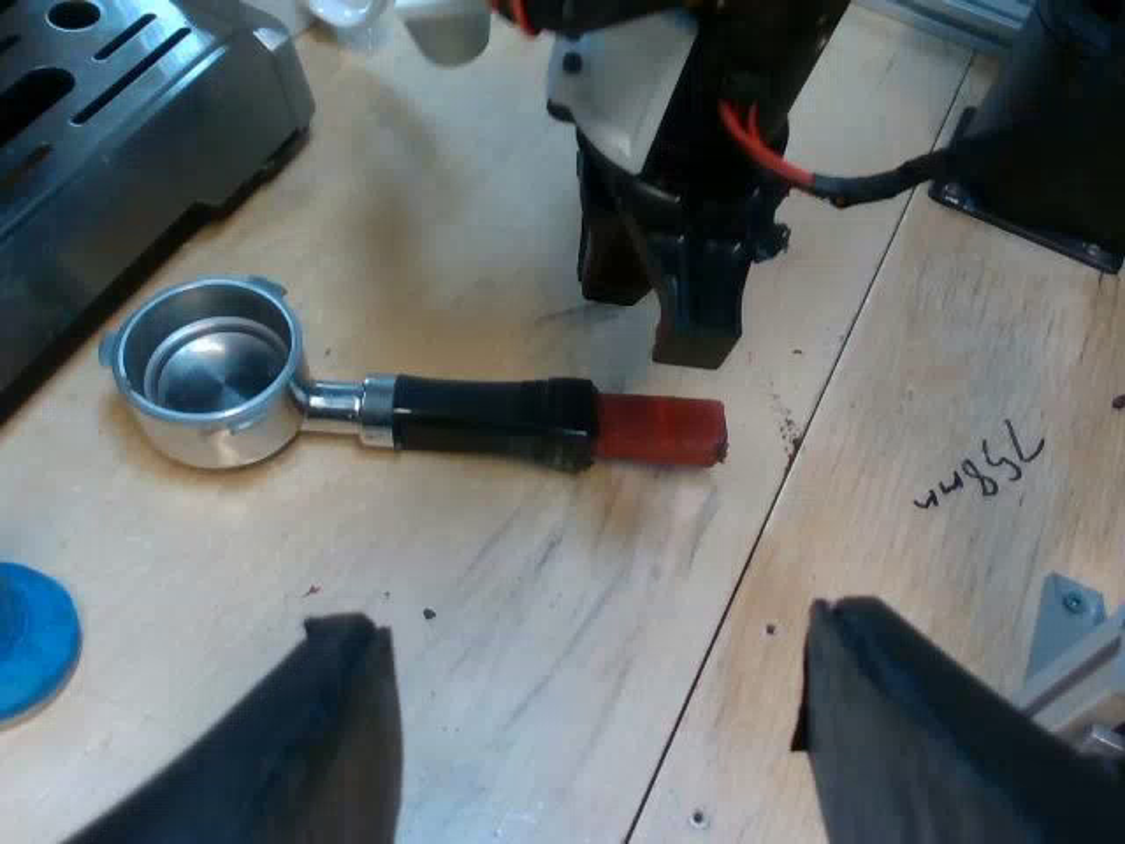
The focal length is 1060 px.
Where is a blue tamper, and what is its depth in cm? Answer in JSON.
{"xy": [25, 644], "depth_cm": 30.6}
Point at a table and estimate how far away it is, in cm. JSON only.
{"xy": [528, 598], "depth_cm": 35.7}
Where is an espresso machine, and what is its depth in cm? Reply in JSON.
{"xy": [123, 106], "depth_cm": 38.2}
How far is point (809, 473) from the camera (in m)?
0.404
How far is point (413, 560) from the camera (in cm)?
35.9
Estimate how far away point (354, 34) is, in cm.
50.3
